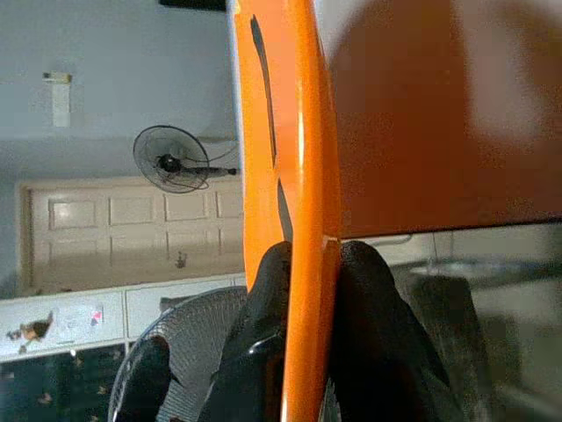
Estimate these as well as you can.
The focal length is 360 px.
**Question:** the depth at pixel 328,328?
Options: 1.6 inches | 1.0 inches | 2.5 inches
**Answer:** 2.5 inches

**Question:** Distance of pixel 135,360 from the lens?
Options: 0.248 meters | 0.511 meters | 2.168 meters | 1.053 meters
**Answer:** 0.248 meters

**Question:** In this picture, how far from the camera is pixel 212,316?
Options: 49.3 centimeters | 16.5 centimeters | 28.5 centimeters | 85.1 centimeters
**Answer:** 28.5 centimeters

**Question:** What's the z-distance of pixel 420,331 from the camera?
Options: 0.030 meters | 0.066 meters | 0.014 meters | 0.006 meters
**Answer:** 0.066 meters

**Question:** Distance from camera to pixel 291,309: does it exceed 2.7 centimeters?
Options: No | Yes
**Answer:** Yes

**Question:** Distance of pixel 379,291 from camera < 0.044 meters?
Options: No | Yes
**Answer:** No

